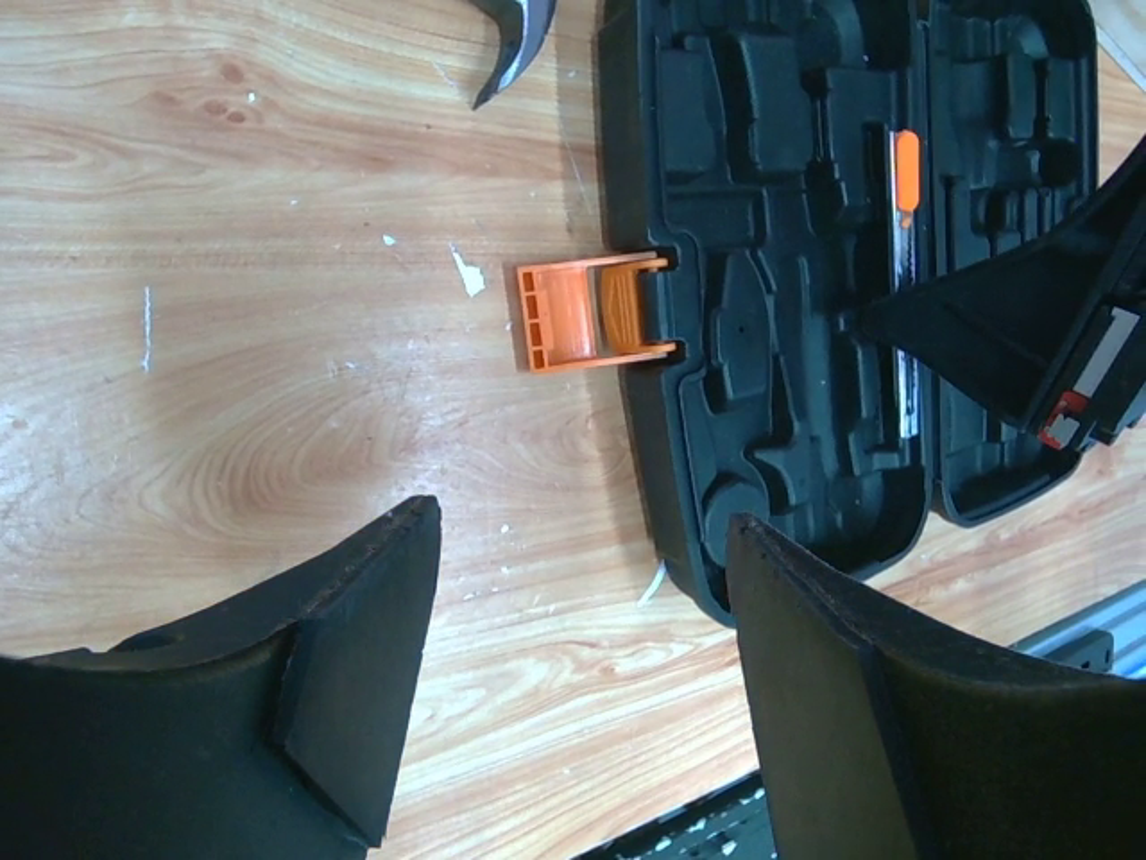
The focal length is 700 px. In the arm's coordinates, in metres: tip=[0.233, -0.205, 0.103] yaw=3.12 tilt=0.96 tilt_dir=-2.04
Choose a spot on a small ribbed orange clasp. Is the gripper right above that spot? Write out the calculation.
Small ribbed orange clasp: pixel (591, 309)
Spot straight below the gripper: (433, 478)
Error right in the picture: about 0.051 m
Error up in the picture: about 0.058 m
Picture right, in the arm's axes = (cos(yaw), sin(yaw)) = (cos(3.12), sin(3.12)) = (-1.000, 0.022)
Picture up, in the arm's axes = (-sin(yaw), cos(yaw)) = (-0.022, -1.000)
Move = error right * picture right + error up * picture up = 0.051 * (-1.000, 0.022) + 0.058 * (-0.022, -1.000) = (-0.052, -0.057) m
New position = tip + move = (0.233, -0.205) + (-0.052, -0.057) = (0.181, -0.262) m
Distance to move = sqrt((-0.052)^2 + (-0.057)^2) = 0.077 m
Lined up (within 0.02 m)? 0.077 >= 0.02, so no
